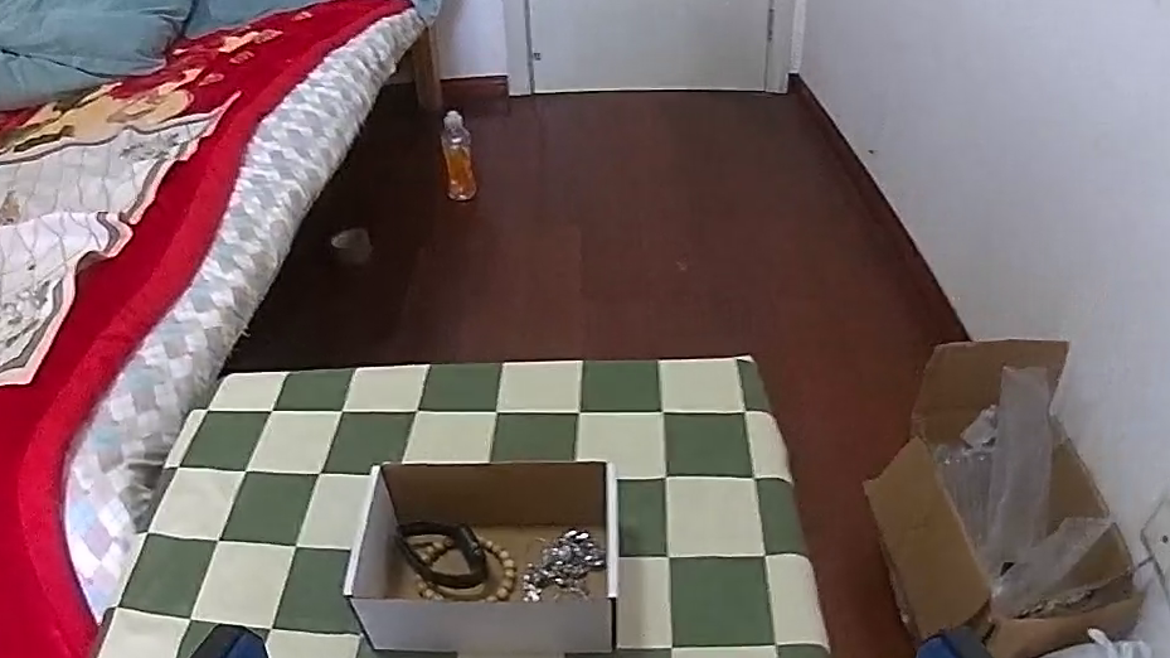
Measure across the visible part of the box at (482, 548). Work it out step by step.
Physical size: about 14.3 cm
Endpoints: (482, 465), (482, 653)
Apparent size = 653 - 465 = 188 px
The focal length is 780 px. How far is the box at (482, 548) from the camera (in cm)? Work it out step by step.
Depth = focal length * physical size / apparent size = 780 * 14.3 / 188 = 59.3 cm
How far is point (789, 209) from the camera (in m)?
1.896
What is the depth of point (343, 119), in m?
1.356
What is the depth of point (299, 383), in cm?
76.0
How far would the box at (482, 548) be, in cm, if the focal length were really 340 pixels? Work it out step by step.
Depth = focal length * physical size / apparent size = 340 * 14.3 / 188 = 25.9 cm
